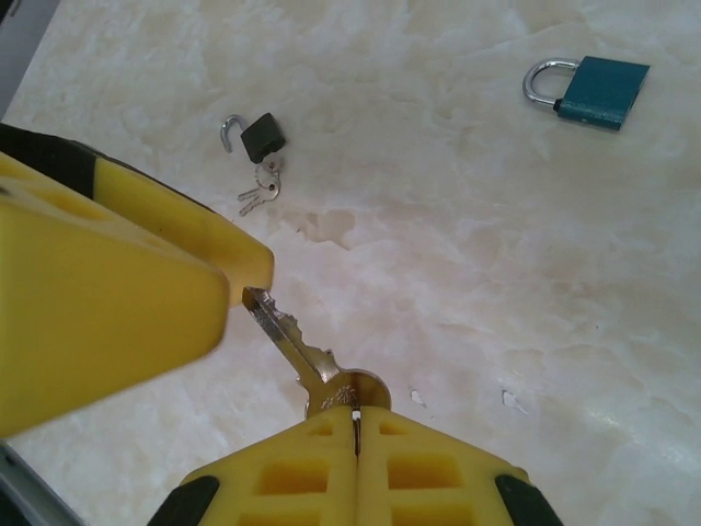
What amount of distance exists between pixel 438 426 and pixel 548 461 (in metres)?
0.058

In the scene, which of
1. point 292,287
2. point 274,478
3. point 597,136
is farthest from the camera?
point 292,287

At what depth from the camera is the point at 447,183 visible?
10.93 inches

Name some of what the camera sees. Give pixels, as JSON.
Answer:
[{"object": "key", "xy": [290, 342]}]

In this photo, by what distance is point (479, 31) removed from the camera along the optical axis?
0.295m

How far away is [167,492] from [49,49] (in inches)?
21.76

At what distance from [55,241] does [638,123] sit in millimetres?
283

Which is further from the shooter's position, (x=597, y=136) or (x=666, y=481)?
(x=597, y=136)

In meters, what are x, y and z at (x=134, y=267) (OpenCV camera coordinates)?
(-0.032, 0.000, 0.064)

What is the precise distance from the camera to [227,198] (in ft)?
1.153

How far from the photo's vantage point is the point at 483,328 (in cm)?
24.7

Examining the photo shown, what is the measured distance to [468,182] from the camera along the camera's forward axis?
0.272 metres

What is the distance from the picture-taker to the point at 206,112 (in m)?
0.388

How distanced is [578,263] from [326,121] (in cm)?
20.4

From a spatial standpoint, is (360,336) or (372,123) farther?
(372,123)

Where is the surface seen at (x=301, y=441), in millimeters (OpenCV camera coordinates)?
(-9, 30, 75)

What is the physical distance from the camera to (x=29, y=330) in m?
0.055

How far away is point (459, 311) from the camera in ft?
0.836
